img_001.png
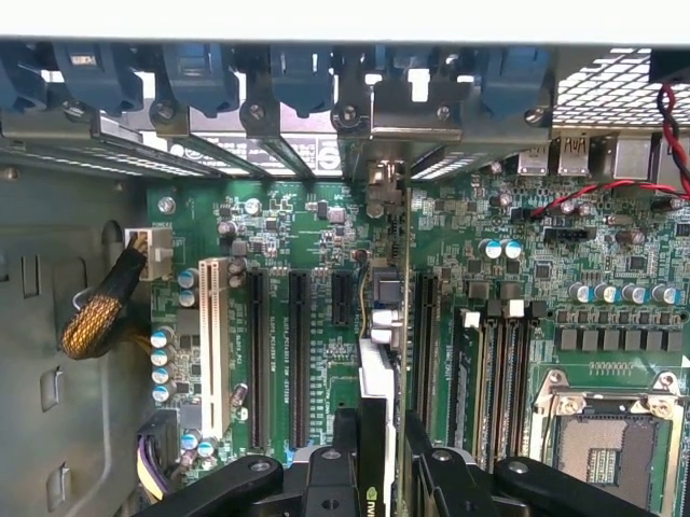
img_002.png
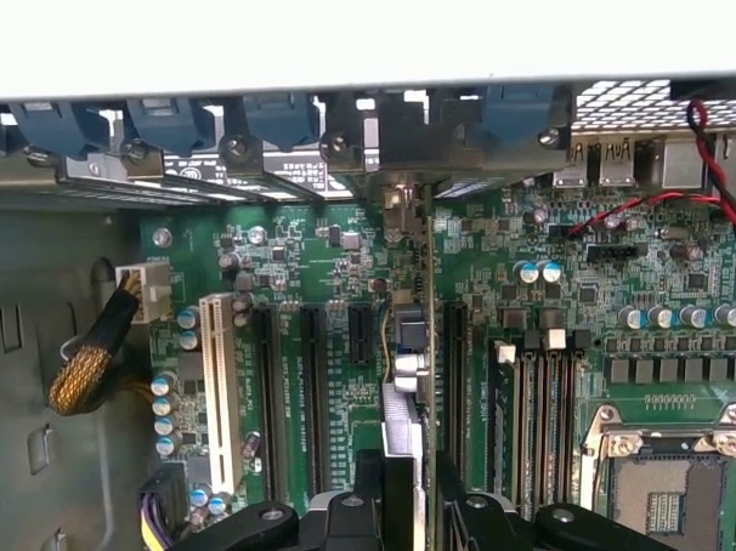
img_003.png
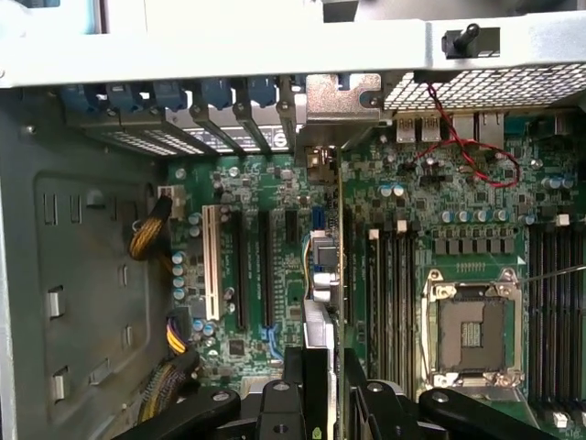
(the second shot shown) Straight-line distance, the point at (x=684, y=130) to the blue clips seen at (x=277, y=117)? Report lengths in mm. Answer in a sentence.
The point at (x=684, y=130) and the blue clips seen at (x=277, y=117) sit about 150 millimeters from each other.

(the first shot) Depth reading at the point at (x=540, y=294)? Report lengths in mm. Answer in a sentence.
Relative to the camera, the point at (x=540, y=294) sits at a depth of 207 millimeters.

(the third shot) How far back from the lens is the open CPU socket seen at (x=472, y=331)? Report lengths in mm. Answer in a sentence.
Seen from the camera, the open CPU socket seen at (x=472, y=331) lies at a depth of 275 millimeters.

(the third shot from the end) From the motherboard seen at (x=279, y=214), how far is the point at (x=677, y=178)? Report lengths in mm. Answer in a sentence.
A straight line from the motherboard seen at (x=279, y=214) to the point at (x=677, y=178) would be 171 millimeters long.

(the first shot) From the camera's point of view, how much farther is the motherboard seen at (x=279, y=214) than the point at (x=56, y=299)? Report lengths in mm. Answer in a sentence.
Along the optical axis, the motherboard seen at (x=279, y=214) is offset behind the point at (x=56, y=299) by 50 millimeters.

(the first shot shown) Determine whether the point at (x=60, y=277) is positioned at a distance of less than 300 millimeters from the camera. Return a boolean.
True

